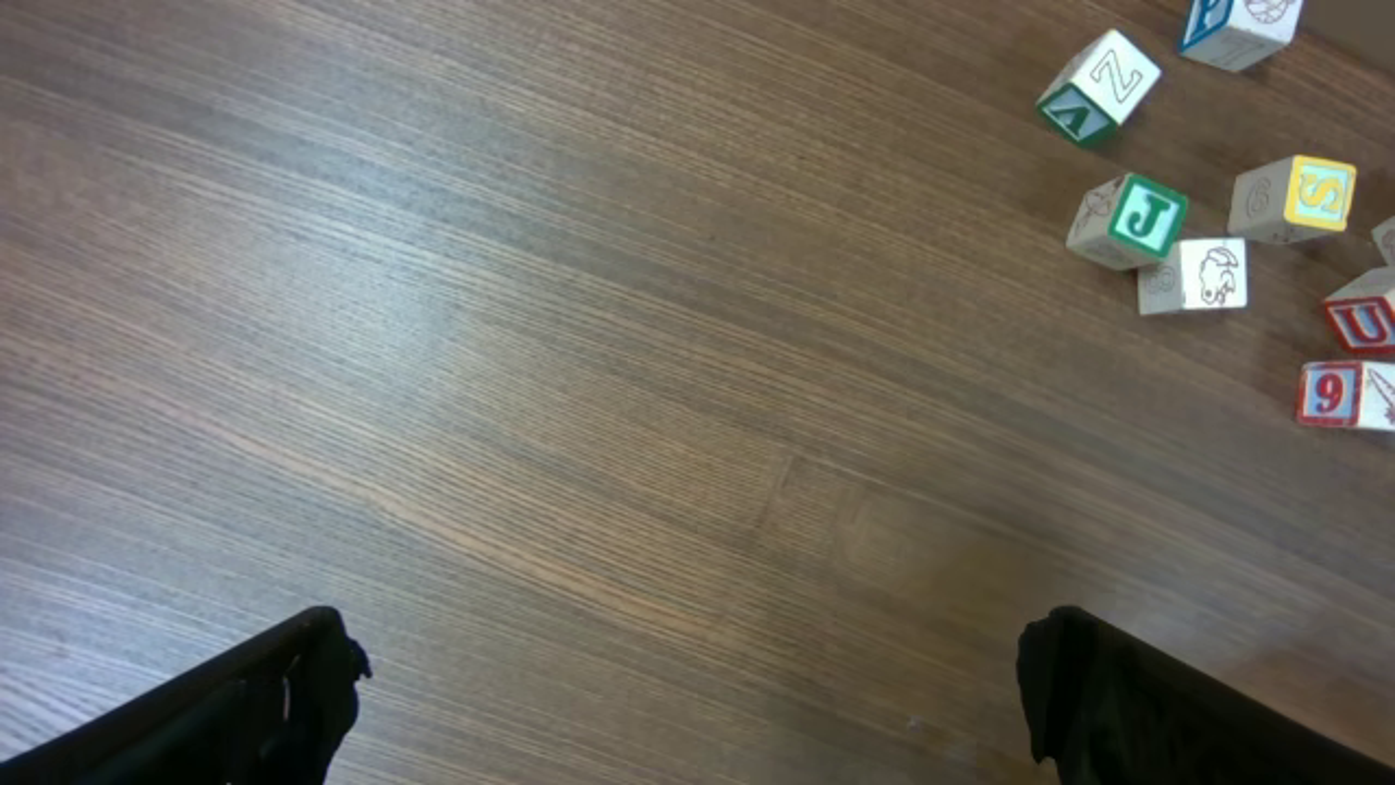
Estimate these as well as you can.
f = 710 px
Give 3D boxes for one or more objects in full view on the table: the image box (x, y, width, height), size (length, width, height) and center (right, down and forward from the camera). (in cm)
wooden alphabet block: [1038, 31, 122, 115], [3.5, 3.4, 3.1], [17.9, -13.7, 32.0] cm
wooden alphabet block: [1066, 174, 122, 96], [3.4, 3.3, 3.2], [19.3, -7.6, 32.1] cm
wooden alphabet block: [1138, 238, 109, 78], [3.2, 3.0, 3.1], [22.5, -5.1, 32.3] cm

